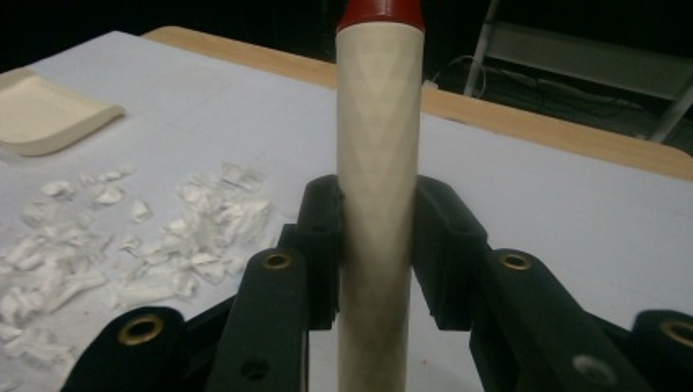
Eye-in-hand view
The z-distance from the camera to the spot at (437, 342) is 0.219 m.
The camera sees the spot at (500, 80) at a depth of 1.665 m.
Along the camera's viewing axis, the spot at (646, 298) is 0.242 m out.
Out of the spot at (433, 159) and the spot at (443, 35), closest to the camera is the spot at (433, 159).
From the viewpoint of this photo, the spot at (38, 293) is 0.234 m away.
